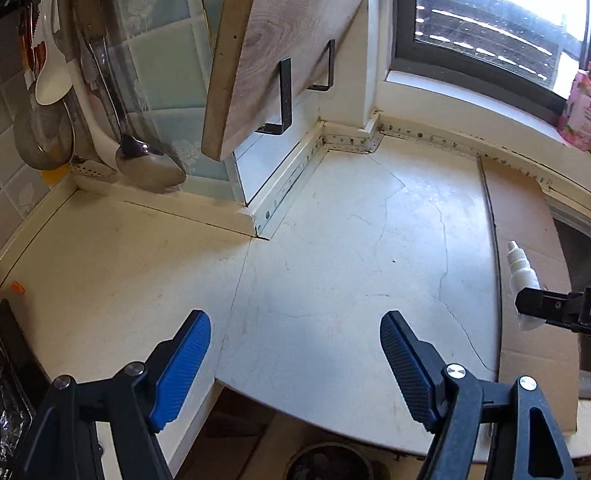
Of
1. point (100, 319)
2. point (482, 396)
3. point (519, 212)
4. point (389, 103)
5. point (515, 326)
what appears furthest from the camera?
point (389, 103)

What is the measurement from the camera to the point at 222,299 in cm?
30.7

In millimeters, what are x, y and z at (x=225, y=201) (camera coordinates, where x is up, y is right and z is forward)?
(51, -92, 352)

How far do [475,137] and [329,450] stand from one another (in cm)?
92.4

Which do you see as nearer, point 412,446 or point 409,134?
point 412,446

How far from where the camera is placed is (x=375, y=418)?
212mm

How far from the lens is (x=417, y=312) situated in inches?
11.05

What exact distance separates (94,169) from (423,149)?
23.97 inches

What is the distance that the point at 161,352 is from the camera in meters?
0.078

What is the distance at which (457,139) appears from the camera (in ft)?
1.573

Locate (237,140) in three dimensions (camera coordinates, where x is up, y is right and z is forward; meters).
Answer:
(0.090, -0.053, 0.235)

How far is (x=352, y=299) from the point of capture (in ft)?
0.980

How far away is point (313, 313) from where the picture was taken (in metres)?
0.291

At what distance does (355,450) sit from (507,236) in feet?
2.106

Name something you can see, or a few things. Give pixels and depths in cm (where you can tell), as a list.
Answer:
- cardboard sheet (524, 227): 33.8 cm
- pink pouch (584, 107)
- strainer (43, 134)
- cracked white counter (337, 254): 34.1 cm
- wooden board (275, 40): 17.2 cm

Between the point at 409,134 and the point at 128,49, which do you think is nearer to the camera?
the point at 128,49

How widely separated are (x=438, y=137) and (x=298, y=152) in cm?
31.6

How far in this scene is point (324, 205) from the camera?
0.399 meters
